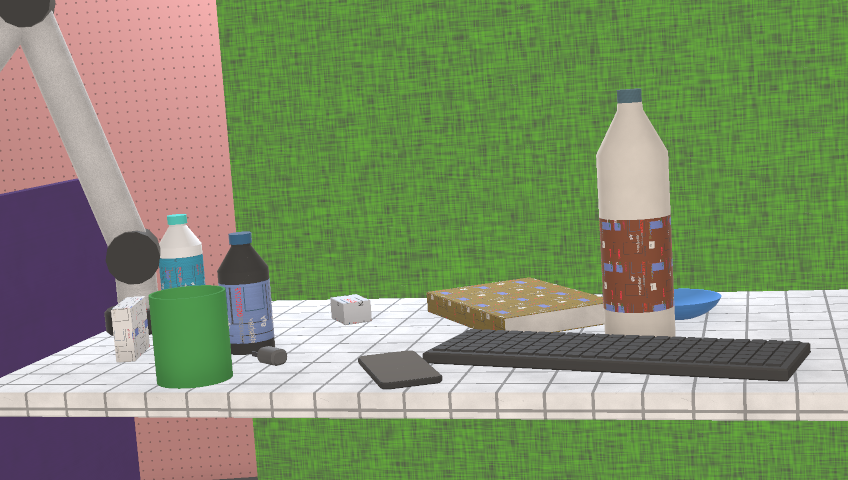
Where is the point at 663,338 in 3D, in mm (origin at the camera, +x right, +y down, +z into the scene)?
(285, 117, 1530)

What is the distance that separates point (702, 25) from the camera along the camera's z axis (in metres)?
2.149

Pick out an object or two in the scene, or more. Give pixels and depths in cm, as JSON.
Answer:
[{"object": "mug", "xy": [190, 336], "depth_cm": 150.6}]

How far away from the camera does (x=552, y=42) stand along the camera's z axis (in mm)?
2215

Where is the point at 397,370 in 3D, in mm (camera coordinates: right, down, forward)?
(-31, 152, 1497)

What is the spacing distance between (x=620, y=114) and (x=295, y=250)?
0.963 m

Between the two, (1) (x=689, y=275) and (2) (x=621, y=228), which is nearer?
(2) (x=621, y=228)

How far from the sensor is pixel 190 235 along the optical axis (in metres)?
1.975

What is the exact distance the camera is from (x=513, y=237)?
2283mm

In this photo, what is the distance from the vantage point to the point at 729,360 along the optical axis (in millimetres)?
1407

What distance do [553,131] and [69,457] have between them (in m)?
0.966

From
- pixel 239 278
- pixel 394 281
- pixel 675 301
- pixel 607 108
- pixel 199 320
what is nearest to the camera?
pixel 199 320

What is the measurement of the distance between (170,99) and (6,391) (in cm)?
259.8

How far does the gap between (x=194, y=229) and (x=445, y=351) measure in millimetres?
2684

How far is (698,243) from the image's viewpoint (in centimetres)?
220.4

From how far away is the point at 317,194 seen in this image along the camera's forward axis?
2363 millimetres

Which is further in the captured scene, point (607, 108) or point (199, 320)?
point (607, 108)

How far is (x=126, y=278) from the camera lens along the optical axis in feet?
6.025
